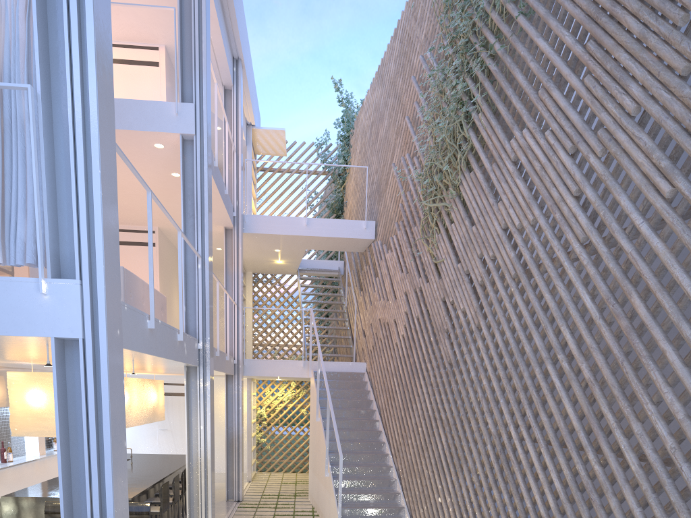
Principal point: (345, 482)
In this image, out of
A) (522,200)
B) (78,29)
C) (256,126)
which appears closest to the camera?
(78,29)

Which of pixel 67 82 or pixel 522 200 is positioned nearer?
pixel 67 82

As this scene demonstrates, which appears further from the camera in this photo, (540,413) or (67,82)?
(540,413)

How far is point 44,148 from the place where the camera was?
1544 mm

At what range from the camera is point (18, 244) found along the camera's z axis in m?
1.67

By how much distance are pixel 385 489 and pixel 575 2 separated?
3005 millimetres

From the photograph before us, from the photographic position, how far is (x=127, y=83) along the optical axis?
436 centimetres

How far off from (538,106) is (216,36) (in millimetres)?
3147

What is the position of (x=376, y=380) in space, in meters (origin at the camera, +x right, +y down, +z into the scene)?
(0.29, -0.95, 5.18)

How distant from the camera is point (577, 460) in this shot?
6.87 feet

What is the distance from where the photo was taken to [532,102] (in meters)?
2.54

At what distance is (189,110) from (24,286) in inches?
89.6

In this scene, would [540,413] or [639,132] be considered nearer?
[639,132]

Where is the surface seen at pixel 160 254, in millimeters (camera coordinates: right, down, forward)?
(-1746, -2154, 5254)

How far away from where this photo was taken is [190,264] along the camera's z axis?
135 inches

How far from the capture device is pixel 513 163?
8.54 feet

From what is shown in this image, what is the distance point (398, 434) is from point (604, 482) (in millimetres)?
2632

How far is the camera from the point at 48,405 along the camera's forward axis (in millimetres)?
3598

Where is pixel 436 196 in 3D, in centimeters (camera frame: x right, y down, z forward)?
(58, -181, 352)

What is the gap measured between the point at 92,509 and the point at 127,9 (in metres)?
4.16

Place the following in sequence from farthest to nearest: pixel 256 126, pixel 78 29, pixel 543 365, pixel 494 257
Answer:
pixel 256 126 > pixel 543 365 > pixel 494 257 > pixel 78 29

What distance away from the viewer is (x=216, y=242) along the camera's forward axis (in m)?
5.62

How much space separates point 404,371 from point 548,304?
6.64 ft
